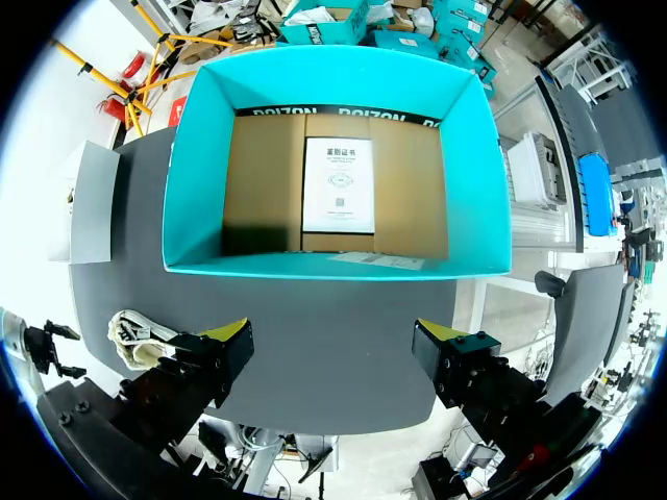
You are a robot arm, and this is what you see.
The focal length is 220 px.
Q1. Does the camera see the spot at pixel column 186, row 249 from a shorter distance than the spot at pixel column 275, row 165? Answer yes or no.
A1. Yes

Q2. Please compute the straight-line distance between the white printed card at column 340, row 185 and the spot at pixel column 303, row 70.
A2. 197 mm

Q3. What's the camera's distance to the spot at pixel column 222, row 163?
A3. 319 mm

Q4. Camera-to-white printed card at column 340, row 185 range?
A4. 348 mm

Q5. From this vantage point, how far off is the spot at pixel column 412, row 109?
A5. 308 mm

